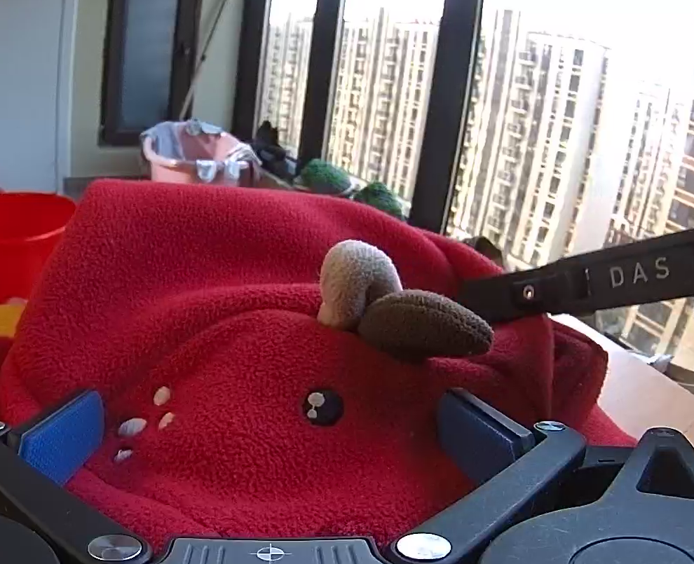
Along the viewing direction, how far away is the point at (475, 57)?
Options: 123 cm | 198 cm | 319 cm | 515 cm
123 cm
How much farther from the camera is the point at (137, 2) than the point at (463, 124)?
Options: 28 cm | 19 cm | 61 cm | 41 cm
61 cm
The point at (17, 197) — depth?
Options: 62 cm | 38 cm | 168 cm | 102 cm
102 cm
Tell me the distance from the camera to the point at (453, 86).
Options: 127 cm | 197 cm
127 cm
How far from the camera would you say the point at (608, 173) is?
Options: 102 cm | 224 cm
102 cm
